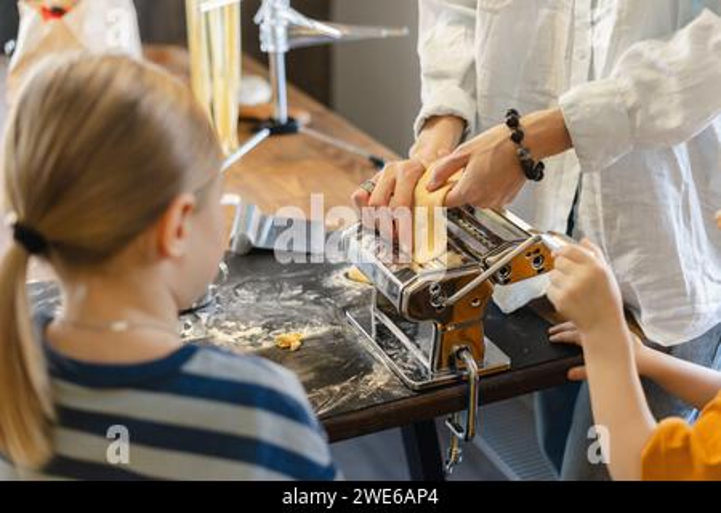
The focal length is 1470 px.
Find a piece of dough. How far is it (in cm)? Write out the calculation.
Position in the image: (428, 220)
Edges: (425, 263), (431, 167)
Size in the image = √((431 − 425)² + (263 − 167)²) = 96 px
Physical size ≈ 10.2 cm
Depth = focal length × physical size / size in the image = 1470 × 10.2 / 96 = 156.2 cm
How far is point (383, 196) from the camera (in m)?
1.61
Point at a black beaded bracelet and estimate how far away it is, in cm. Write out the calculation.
Position in the image: (524, 151)
Edges: (508, 111), (537, 180)
Size in the image = √((537 − 508)² + (180 − 111)²) = 75 px
Physical size ≈ 8.0 cm
Depth = focal length × physical size / size in the image = 1470 × 8.0 / 75 = 156.8 cm
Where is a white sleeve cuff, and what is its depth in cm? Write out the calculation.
Position in the image: (598, 122)
Edges: (596, 80), (601, 169)
Size in the image = √((601 − 596)² + (169 − 80)²) = 89 px
Physical size ≈ 9.2 cm
Depth = focal length × physical size / size in the image = 1470 × 9.2 / 89 = 152.0 cm
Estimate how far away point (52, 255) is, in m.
1.25
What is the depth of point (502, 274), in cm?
149.0
